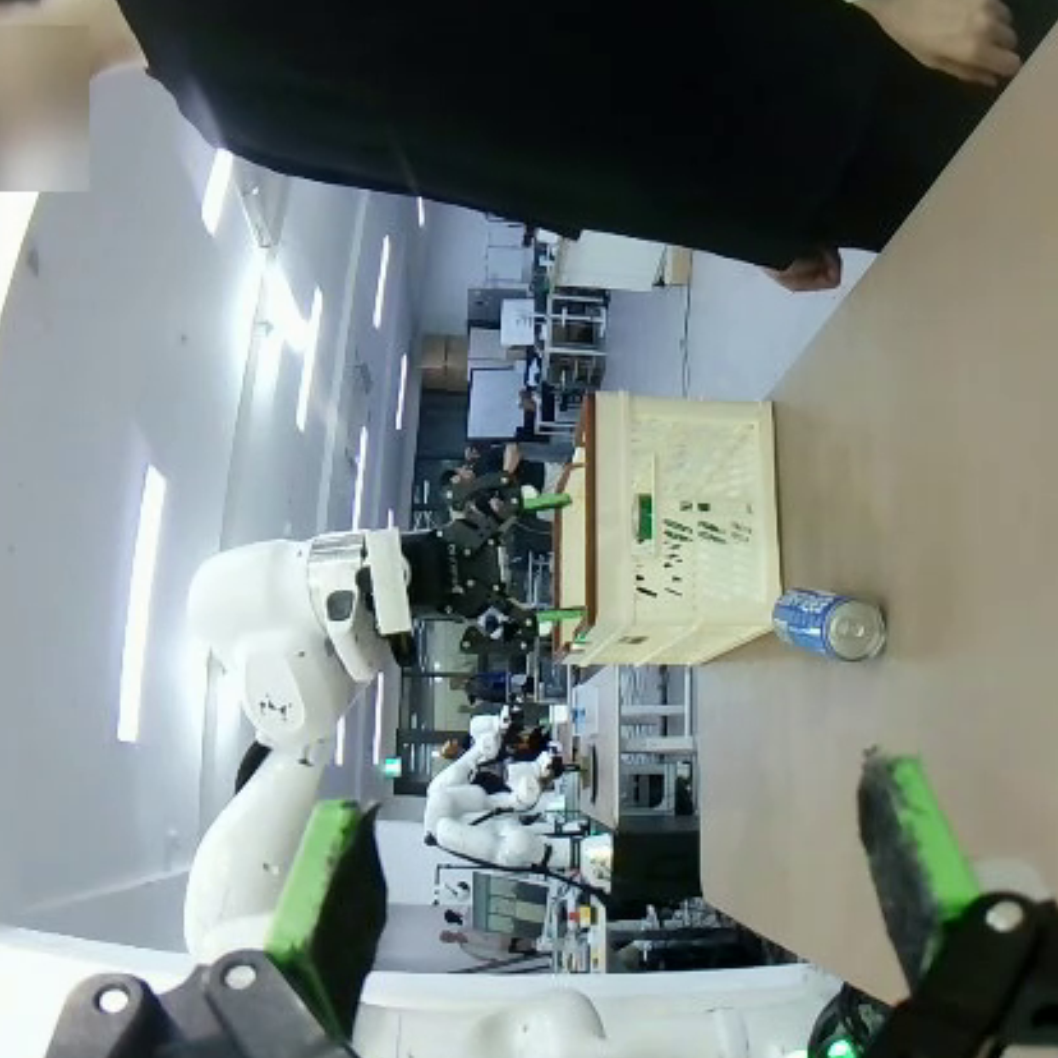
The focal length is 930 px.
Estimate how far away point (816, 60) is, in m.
0.57
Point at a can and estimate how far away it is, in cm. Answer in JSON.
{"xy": [844, 627], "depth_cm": 65.4}
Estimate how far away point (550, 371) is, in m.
4.73
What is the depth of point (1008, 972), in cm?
8.6
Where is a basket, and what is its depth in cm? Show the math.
Pixel: (686, 491)
Edges: (593, 528), (779, 541)
Size in pixels = √((779 - 593)² + (541 - 528)²) = 186 px
True size ≈ 17.7 cm
Depth = focal length × true size / size in pixels = 930 × 17.7 / 186 = 88.5 cm
